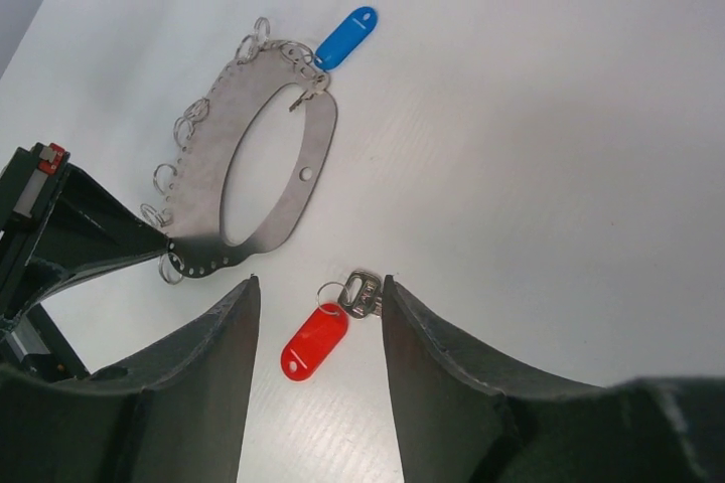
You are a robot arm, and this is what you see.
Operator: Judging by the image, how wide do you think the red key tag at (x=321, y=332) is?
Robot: 2.1 centimetres
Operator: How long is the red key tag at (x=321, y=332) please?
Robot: 4.8 centimetres
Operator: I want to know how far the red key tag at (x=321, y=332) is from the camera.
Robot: 23.5 centimetres
